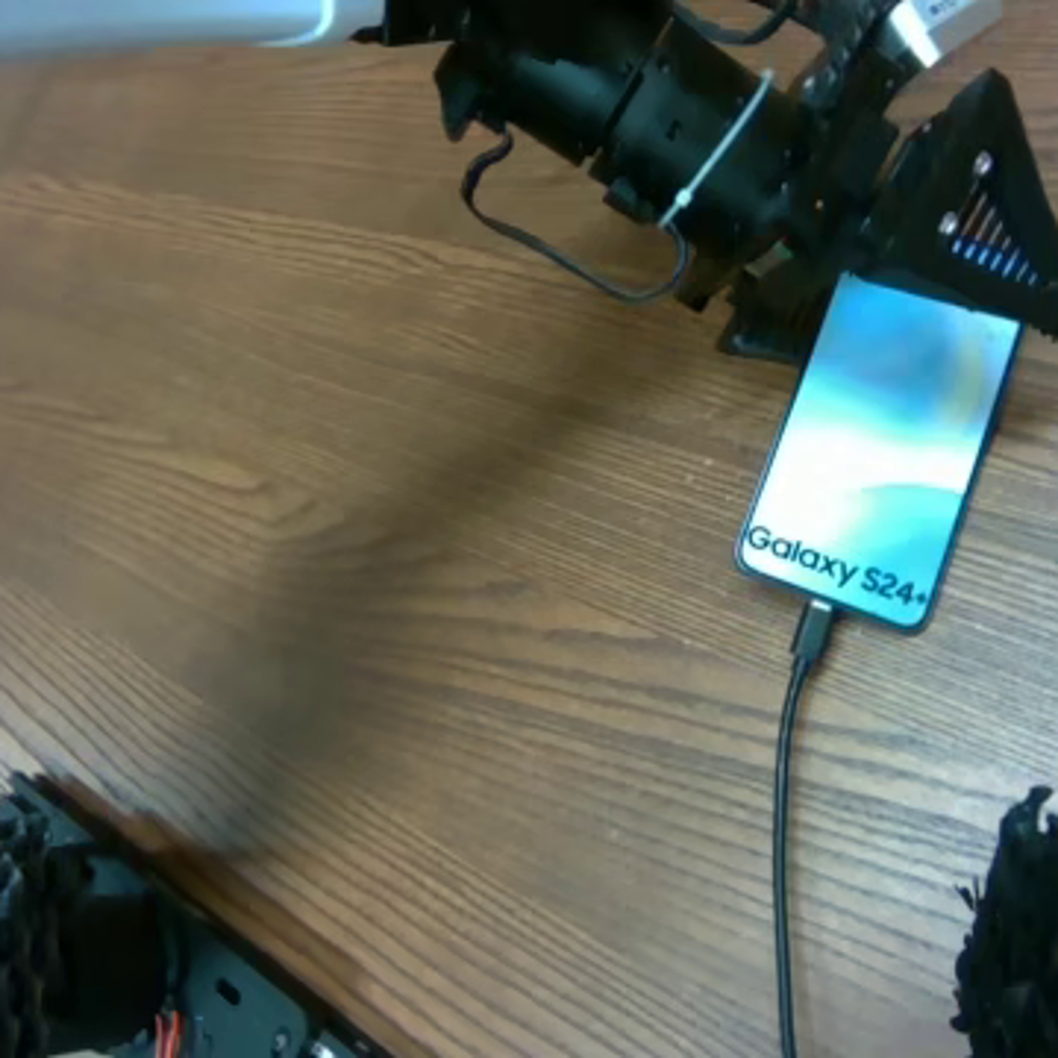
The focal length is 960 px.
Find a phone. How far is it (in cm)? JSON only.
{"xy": [862, 501], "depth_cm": 36.4}
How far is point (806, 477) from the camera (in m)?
0.370
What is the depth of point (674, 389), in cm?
44.0
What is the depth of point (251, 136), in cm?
65.6
